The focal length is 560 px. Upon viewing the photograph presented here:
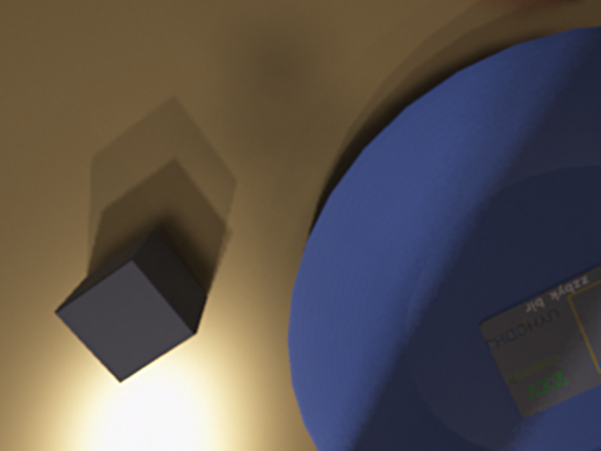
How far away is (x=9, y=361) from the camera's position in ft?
0.783

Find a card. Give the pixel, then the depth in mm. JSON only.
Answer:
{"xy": [596, 326], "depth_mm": 240}

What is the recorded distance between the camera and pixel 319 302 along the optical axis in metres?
0.222

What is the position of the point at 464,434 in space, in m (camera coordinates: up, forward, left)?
(-0.096, 0.253, -0.075)

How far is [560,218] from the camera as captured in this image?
8.94 inches

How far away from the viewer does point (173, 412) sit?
0.816 feet

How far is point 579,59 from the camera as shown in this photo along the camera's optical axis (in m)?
0.201

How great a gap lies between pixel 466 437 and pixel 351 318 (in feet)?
0.281

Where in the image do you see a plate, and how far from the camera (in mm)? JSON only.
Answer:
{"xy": [497, 236], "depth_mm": 228}

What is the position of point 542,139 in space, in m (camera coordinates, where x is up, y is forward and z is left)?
(0.032, 0.213, -0.091)

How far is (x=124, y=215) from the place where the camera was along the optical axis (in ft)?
0.734

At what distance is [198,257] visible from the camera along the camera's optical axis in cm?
23.0

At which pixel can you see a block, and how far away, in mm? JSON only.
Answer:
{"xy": [135, 308], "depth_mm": 196}

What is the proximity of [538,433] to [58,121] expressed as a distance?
246 millimetres

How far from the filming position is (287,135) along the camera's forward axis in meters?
0.218
